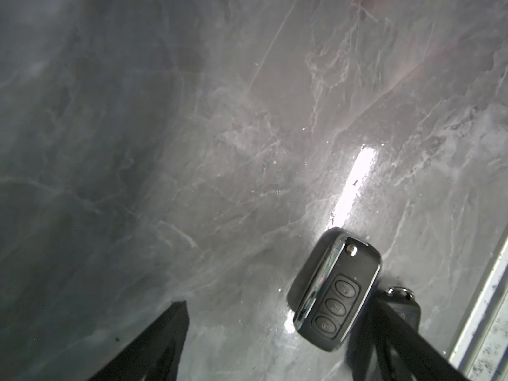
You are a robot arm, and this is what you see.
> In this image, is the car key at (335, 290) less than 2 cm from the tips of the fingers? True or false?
false
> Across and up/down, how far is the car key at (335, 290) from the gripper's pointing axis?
right: 3.1 cm, down: 2.0 cm
